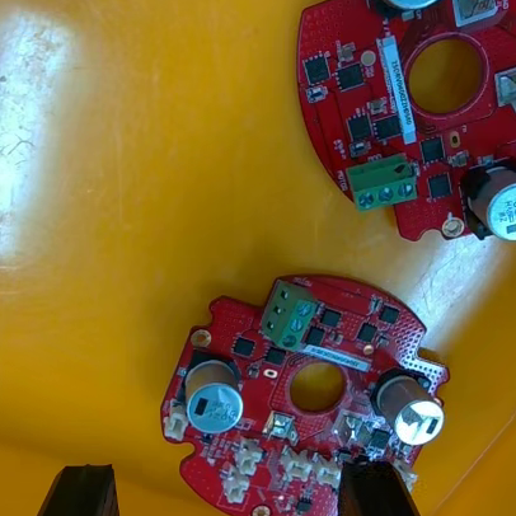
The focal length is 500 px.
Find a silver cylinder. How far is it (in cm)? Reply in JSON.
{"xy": [212, 398], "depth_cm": 14.0}
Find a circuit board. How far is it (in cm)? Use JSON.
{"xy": [275, 460], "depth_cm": 16.6}
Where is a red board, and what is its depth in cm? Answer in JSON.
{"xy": [262, 387], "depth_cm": 16.0}
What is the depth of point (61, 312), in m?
0.154
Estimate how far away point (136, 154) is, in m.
0.137
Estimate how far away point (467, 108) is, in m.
0.130
